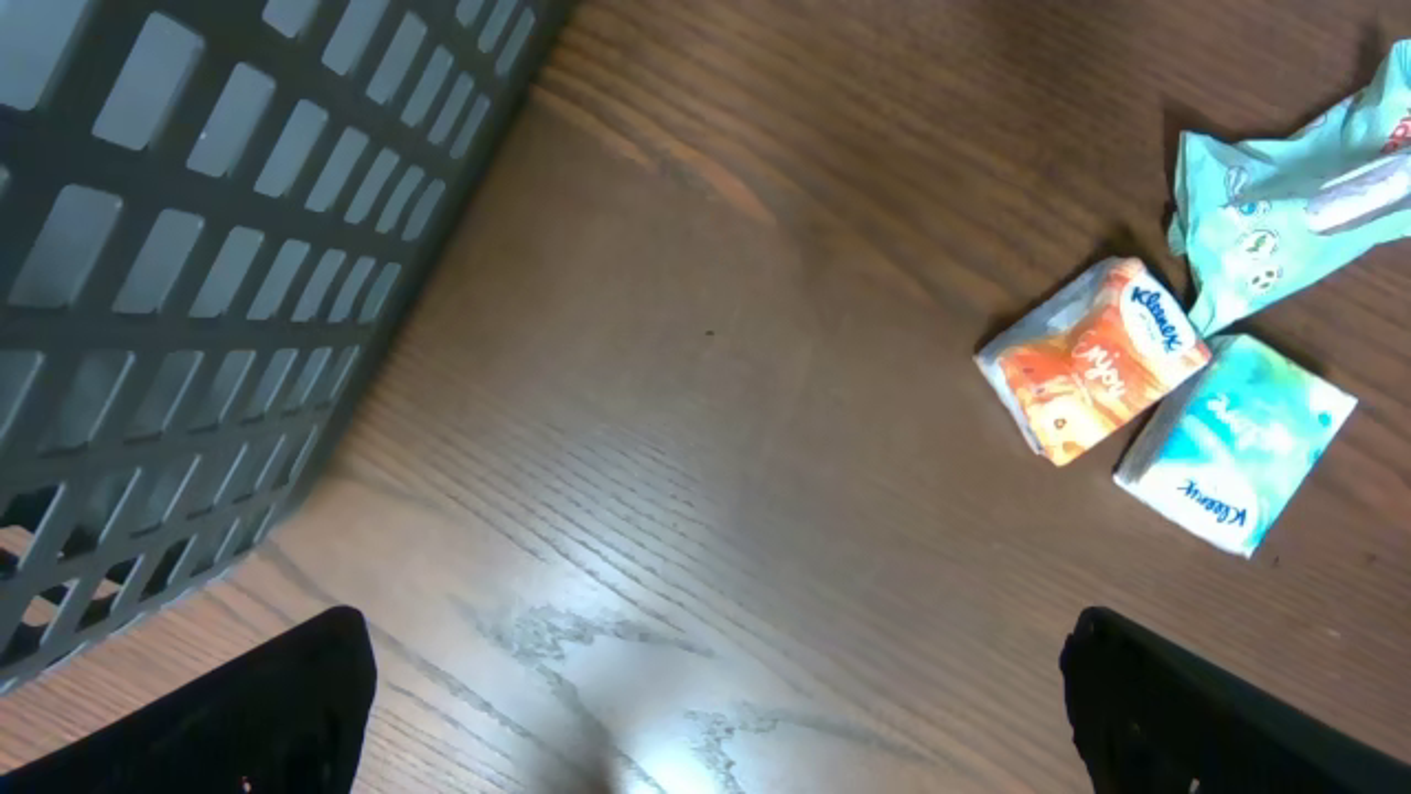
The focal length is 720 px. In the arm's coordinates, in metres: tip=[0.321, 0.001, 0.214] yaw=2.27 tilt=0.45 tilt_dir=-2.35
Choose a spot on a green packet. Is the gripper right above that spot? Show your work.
Green packet: pixel (1290, 201)
Where the gripper would land: (730, 474)
Gap right in the image ~ 0.206 m
Gap up in the image ~ 0.108 m
Image right, in the arm's axes = (cos(yaw), sin(yaw)) = (cos(2.27), sin(2.27)) = (-0.644, 0.765)
Image up, in the arm's axes = (-sin(yaw), cos(yaw)) = (-0.765, -0.644)
Move = gap right * image right + gap up * image up = 0.206 * (-0.644, 0.765) + 0.108 * (-0.765, -0.644) = (-0.215, 0.088) m
New position = tip + move = (0.321, 0.001) + (-0.215, 0.088) = (0.106, 0.089) m
Length of the move = sqrt((-0.215)**2 + 0.088**2) = 0.232 m
Lined up (within 0.02 m)? 0.232 >= 0.02, so no
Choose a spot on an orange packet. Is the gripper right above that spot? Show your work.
Orange packet: pixel (1105, 349)
Where the gripper would land: (730, 474)
Gap right in the image ~ 0.142 m
Gap up in the image ~ 0.053 m
Image right, in the arm's axes = (cos(yaw), sin(yaw)) = (cos(2.27), sin(2.27)) = (-0.644, 0.765)
Image up, in the arm's axes = (-sin(yaw), cos(yaw)) = (-0.765, -0.644)
Move = gap right * image right + gap up * image up = 0.142 * (-0.644, 0.765) + 0.053 * (-0.765, -0.644) = (-0.132, 0.074) m
New position = tip + move = (0.321, 0.001) + (-0.132, 0.074) = (0.189, 0.075) m
Length of the move = sqrt((-0.132)**2 + 0.074**2) = 0.151 m
Lined up (within 0.02 m)? 0.151 >= 0.02, so no
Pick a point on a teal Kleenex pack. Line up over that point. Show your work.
Teal Kleenex pack: pixel (1231, 442)
Where the gripper would land: (730, 474)
Gap right in the image ~ 0.191 m
Gap up in the image ~ 0.018 m
Image right, in the arm's axes = (cos(yaw), sin(yaw)) = (cos(2.27), sin(2.27)) = (-0.644, 0.765)
Image up, in the arm's axes = (-sin(yaw), cos(yaw)) = (-0.765, -0.644)
Move = gap right * image right + gap up * image up = 0.191 * (-0.644, 0.765) + 0.018 * (-0.765, -0.644) = (-0.137, 0.135) m
New position = tip + move = (0.321, 0.001) + (-0.137, 0.135) = (0.184, 0.136) m
Length of the move = sqrt((-0.137)**2 + 0.135**2) = 0.192 m
Lined up to begin with (within 0.02 m)? 0.192 >= 0.02, so no
